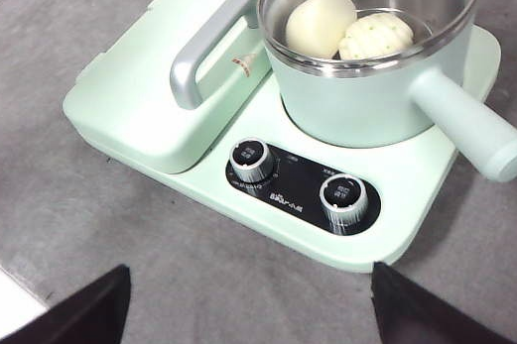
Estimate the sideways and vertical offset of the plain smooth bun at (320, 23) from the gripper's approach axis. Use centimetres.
6 centimetres to the right, then 5 centimetres up.

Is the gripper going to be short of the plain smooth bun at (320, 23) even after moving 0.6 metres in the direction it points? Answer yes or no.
No.

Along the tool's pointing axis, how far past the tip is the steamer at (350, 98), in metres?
0.20 metres.

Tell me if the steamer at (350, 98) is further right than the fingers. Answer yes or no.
Yes.

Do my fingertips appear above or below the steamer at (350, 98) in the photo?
Below.

